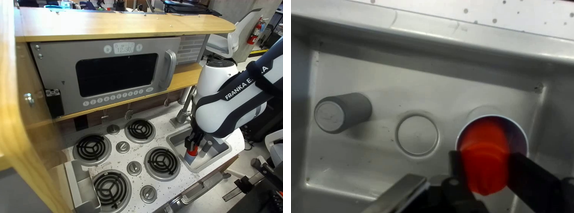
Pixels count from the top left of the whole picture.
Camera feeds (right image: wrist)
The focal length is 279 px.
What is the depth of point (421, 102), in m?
0.256
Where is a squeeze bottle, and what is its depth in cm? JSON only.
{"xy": [485, 167], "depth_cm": 16.4}
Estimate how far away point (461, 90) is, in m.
0.251
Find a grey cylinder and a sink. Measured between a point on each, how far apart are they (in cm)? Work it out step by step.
Grey cylinder: pixel (342, 113), depth ≈ 20.4 cm
Sink: pixel (428, 27), depth ≈ 17.5 cm
Offset in the image plane ≈ 8.2 cm
Depth offset = 20.4 − 17.5 = 2.9 cm
Distance = √(offset in the image plane² + depth offset²) = √(8.2² + 2.9²) = 8.7 cm
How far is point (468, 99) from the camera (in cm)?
25.2
